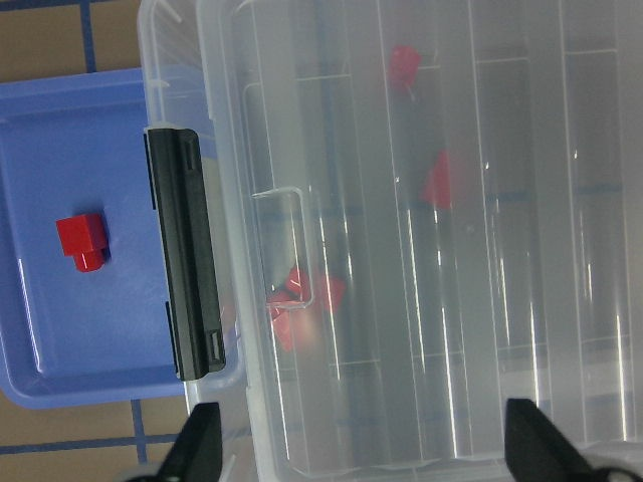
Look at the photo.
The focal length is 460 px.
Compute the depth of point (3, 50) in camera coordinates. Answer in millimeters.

478 millimetres

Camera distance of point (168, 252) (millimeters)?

319 millimetres

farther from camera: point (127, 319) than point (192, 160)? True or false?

true

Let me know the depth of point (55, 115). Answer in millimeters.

483 millimetres

